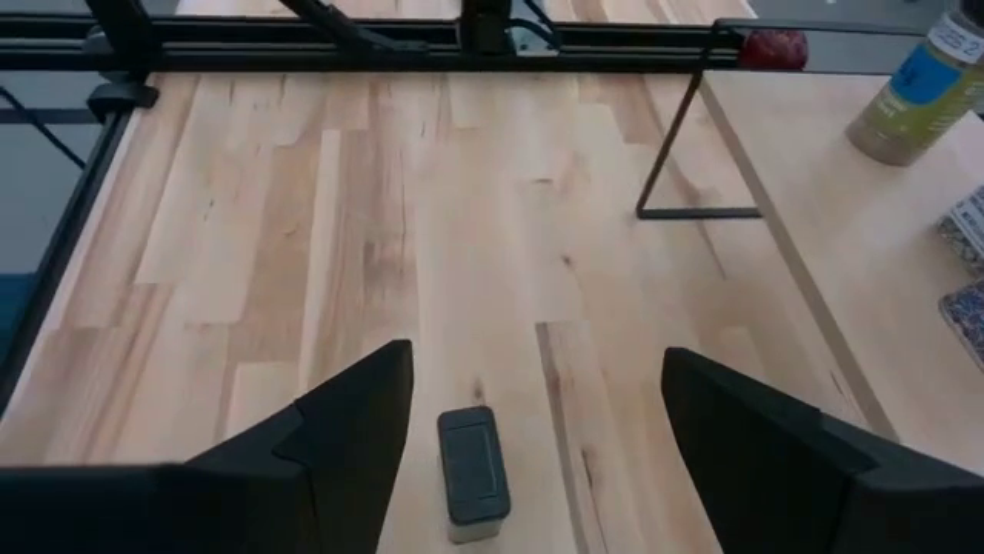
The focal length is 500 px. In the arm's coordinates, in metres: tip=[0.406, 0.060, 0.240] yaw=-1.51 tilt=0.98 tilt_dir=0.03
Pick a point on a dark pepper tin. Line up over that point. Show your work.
Dark pepper tin: at (472, 468)
Spot straight below the gripper: (498, 514)
Offset right in the image ≈ -0.013 m
Offset up in the image ≈ 0.022 m
Image right, in the arm's axes = (cos(yaw), sin(yaw)) = (cos(-1.51), sin(-1.51)) = (0.061, -0.998)
Image up, in the arm's axes = (-sin(yaw), cos(yaw)) = (0.998, 0.061)
Move = offset right × image right + offset up × image up = -0.013 × (0.061, -0.998) + 0.022 × (0.998, 0.061) = (0.021, 0.014) m
Goal = tip + move = (0.406, 0.060) + (0.021, 0.014) = (0.427, 0.074) m
Distance to move = √(0.021² + 0.014²) = 0.025 m
Lined up before moving (within 0.02 m)? 0.025 ≥ 0.02, so no
